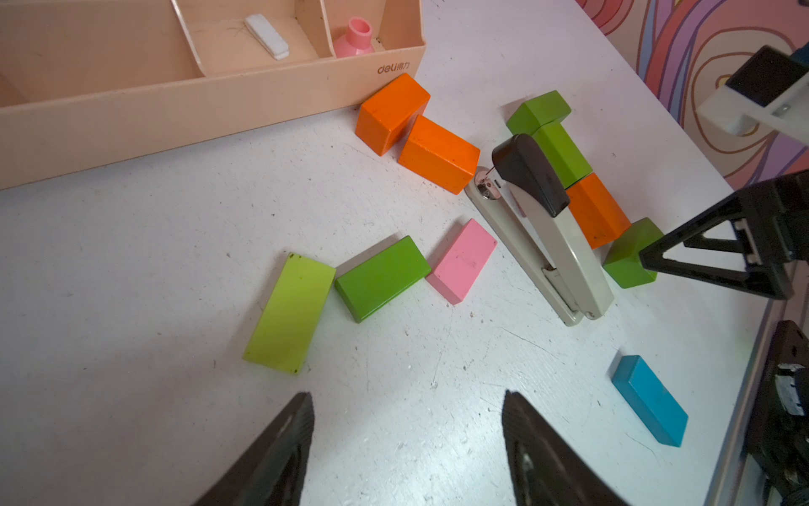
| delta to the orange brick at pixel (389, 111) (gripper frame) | 1.3 centimeters to the left, 7.8 centimeters up and 17.3 centimeters forward. |
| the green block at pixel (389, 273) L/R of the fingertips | Left. |
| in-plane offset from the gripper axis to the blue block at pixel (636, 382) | 18.2 centimeters to the right and 10.0 centimeters down. |
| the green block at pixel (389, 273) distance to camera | 18.6 centimeters. |
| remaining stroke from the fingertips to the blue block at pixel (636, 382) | 9.2 centimeters. |
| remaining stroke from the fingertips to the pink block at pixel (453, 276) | 10.9 centimeters. |
